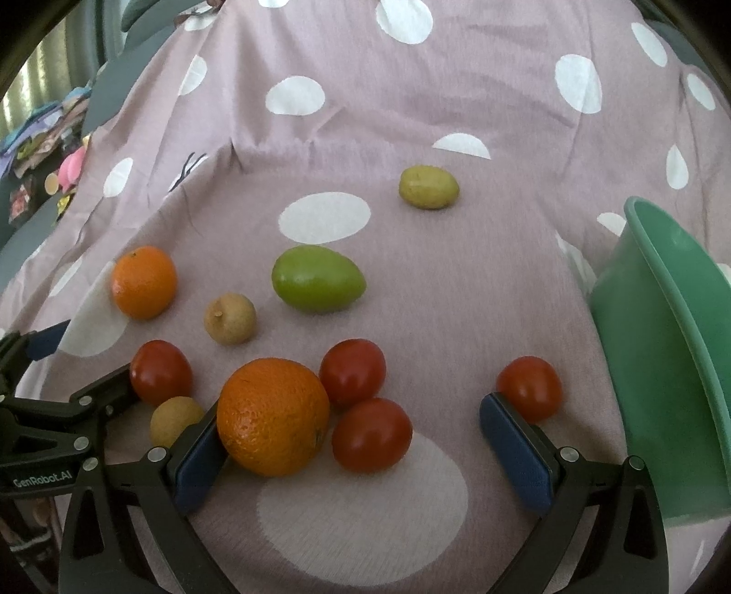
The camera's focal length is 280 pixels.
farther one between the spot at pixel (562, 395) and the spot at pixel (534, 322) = The spot at pixel (534, 322).
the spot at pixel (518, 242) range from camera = 16 cm.
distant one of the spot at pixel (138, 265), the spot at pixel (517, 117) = The spot at pixel (517, 117).
